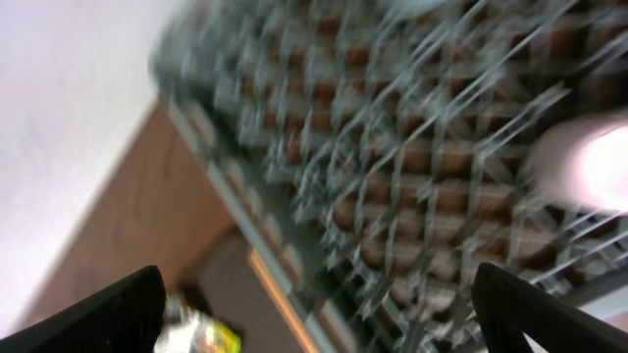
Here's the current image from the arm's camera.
Checking: how far is point (67, 88) from my camera right now?
A) 0.29 meters
B) 0.60 meters
C) 0.42 meters
D) 0.20 meters
C) 0.42 meters

What's the distance to point (177, 100) from the camera position?
A) 0.19 meters
B) 0.37 meters
B) 0.37 meters

Who's farther from the camera here, point (289, 68) or point (430, 167)?
A) point (289, 68)
B) point (430, 167)
A) point (289, 68)

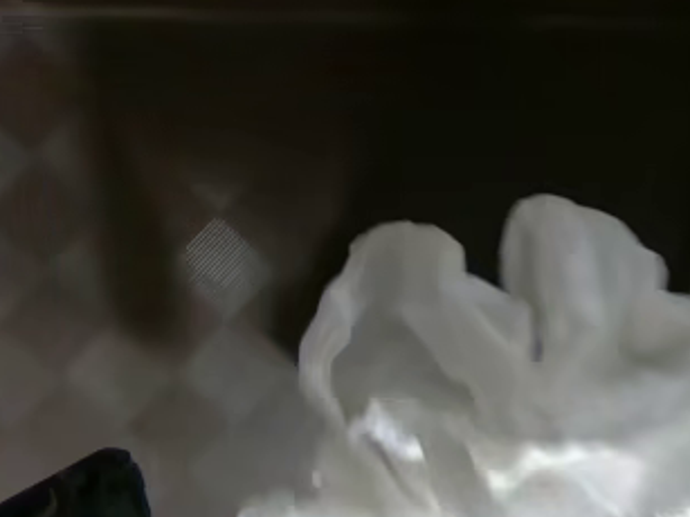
Checking: how far is point (225, 198) from my camera right now?
A) 0.01 meters
B) 0.03 meters
C) 0.12 meters
D) 0.06 meters
C) 0.12 meters

What's the distance to point (241, 333) from the camera position?
A) 0.18 meters
B) 0.06 meters
C) 0.09 meters
D) 0.13 meters
D) 0.13 meters

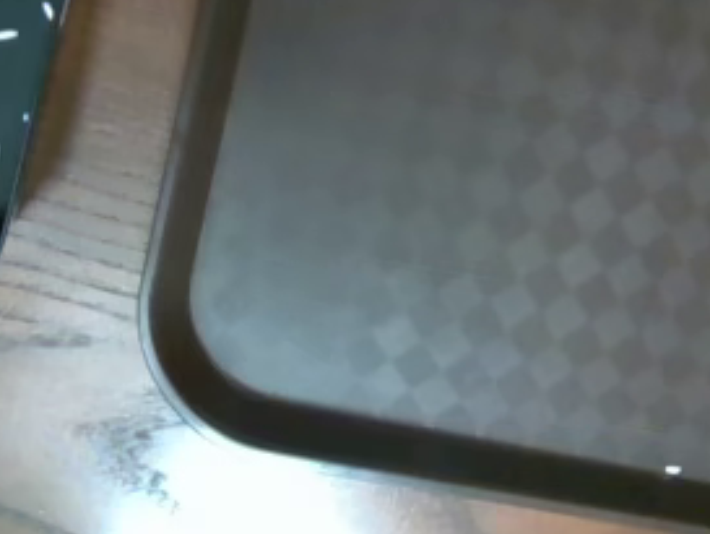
Checking: how far is point (100, 334) from my camera right now?
A) 0.13 meters
B) 0.54 meters
C) 0.27 meters
C) 0.27 meters

What's the distance to point (102, 319) from the camera position?
A) 0.27 meters
B) 0.49 meters
A) 0.27 meters

